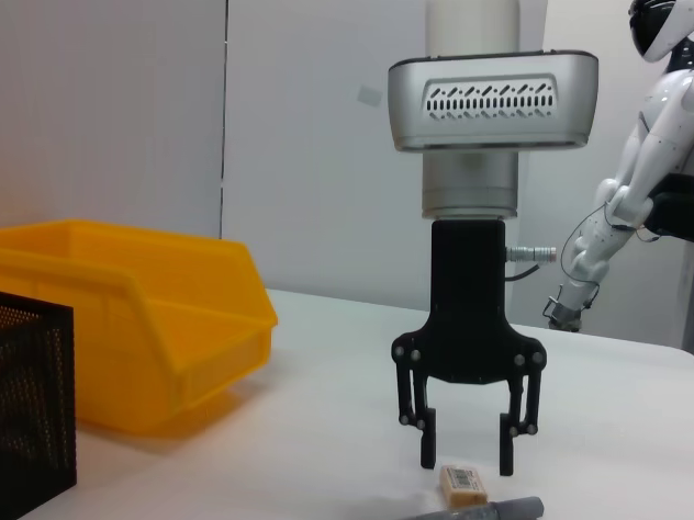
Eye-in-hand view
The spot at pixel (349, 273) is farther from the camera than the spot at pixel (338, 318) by 0.12 m.
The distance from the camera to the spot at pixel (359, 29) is 0.86 m.
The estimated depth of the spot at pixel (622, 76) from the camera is 2.40 m.
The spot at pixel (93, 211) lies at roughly 0.68 m from the camera.
